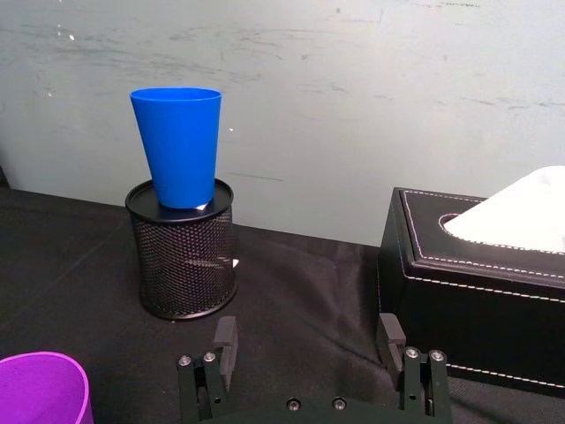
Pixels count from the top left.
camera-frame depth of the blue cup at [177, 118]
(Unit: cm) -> 22.5 cm.
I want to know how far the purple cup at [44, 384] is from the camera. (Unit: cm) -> 18.4 cm.
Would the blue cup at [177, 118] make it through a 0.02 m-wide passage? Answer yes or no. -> No.
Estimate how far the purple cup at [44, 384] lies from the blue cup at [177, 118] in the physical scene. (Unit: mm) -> 169 mm.
